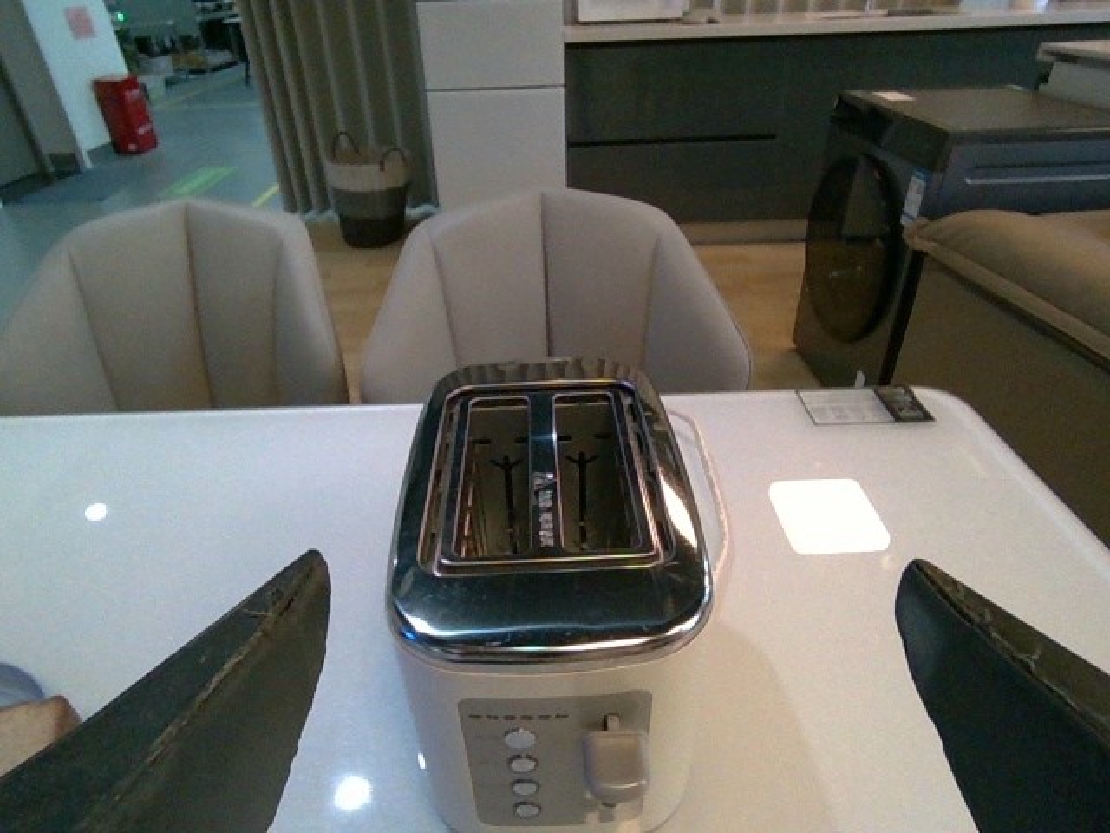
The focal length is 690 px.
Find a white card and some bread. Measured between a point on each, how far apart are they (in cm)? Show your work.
White card: pixel (829, 512), depth ≈ 63.3 cm
Bread: pixel (26, 721), depth ≈ 43.1 cm
Gap across the image ≈ 59.4 cm
Depth gap = 63.3 − 43.1 = 20.2 cm
Distance = √(gap across the image² + depth gap²) = √(59.4² + 20.2²) = 62.7 cm
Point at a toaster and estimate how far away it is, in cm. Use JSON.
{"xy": [545, 571], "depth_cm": 31.0}
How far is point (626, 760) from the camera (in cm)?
28.9
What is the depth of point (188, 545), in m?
0.609
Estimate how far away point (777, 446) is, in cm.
71.9
